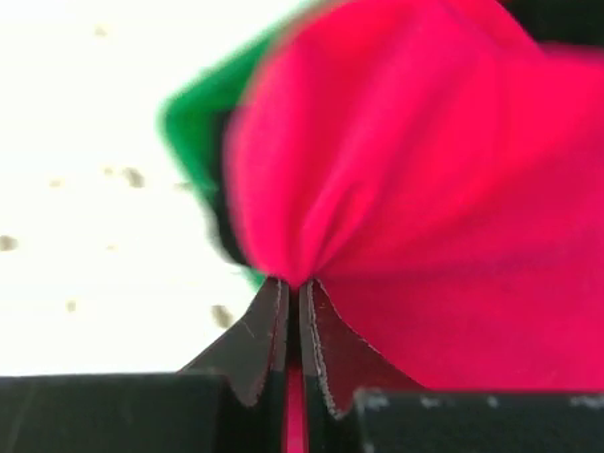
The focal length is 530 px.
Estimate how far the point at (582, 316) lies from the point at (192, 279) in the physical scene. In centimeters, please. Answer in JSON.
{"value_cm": 26.7}
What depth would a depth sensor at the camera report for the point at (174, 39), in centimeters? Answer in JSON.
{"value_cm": 38.6}
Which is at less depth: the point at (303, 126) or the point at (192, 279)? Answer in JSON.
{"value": "point at (303, 126)"}
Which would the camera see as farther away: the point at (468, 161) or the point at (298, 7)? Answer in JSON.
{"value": "point at (298, 7)"}
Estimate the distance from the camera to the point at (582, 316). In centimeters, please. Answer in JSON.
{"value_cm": 18.6}
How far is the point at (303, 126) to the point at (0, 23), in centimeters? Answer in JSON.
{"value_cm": 37.0}
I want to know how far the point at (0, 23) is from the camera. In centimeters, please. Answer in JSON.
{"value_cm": 40.3}
